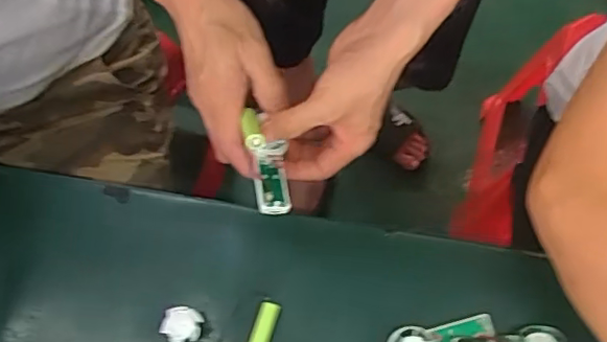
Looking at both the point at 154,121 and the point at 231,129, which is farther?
the point at 154,121

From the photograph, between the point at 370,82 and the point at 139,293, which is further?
the point at 139,293

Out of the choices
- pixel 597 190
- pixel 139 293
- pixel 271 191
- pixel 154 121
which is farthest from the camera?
pixel 154 121

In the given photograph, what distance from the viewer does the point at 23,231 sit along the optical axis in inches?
23.31

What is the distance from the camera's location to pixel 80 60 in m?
0.735

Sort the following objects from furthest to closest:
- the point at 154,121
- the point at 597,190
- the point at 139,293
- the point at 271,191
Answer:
the point at 154,121 → the point at 139,293 → the point at 271,191 → the point at 597,190

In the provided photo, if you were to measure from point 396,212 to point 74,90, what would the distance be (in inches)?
32.73

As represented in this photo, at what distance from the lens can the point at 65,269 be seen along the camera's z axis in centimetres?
57.4

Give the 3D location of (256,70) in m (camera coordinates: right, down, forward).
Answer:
(-0.038, -0.081, 0.494)

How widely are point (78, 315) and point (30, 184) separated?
150 millimetres

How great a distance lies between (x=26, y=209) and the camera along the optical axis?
602 millimetres

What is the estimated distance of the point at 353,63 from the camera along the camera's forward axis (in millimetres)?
476

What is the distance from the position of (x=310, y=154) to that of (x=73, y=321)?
268 millimetres

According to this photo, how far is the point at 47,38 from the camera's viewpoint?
2.249 ft

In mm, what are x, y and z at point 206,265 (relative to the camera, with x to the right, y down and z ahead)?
(-95, 93, 581)

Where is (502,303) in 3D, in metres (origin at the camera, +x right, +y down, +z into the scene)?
(0.189, 0.127, 0.547)

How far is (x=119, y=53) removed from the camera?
2.564 feet

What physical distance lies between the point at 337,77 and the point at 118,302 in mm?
296

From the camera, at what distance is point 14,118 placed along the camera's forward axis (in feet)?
2.534

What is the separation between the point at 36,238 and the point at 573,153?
494 mm

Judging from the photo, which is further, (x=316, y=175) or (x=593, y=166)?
(x=316, y=175)

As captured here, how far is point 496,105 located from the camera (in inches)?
47.81

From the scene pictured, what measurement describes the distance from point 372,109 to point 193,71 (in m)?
0.153
